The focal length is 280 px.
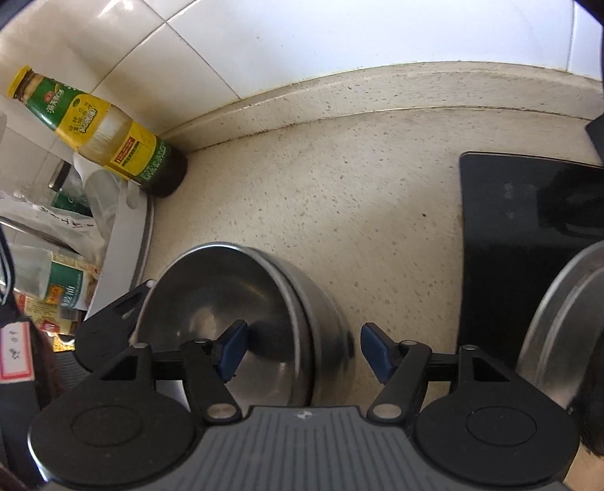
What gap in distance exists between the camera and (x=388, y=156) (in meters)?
0.211

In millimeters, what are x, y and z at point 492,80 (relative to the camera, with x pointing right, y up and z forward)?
(149, 144, 151)

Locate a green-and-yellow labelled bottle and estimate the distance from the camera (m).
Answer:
[110, 136], 0.225 m

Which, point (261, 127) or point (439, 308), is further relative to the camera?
point (261, 127)

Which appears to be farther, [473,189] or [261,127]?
[261,127]

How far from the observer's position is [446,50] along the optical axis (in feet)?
0.501

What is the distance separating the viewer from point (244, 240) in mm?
251

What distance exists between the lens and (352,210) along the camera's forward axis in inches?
8.33

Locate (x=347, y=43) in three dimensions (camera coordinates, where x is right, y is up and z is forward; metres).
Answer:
(0.034, 0.174, 0.173)

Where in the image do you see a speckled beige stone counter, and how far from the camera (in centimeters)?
[340, 212], 21.6 centimeters

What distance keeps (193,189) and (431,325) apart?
28.6cm

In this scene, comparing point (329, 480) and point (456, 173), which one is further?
point (456, 173)

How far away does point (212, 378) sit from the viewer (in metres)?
0.070

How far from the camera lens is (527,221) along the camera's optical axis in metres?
0.144

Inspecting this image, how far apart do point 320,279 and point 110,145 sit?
260mm

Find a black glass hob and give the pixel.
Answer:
[510,227]

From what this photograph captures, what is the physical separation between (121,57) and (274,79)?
6.56 inches

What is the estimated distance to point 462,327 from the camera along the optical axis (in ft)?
0.492

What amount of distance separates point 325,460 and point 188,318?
0.465 ft

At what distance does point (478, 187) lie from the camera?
0.166m
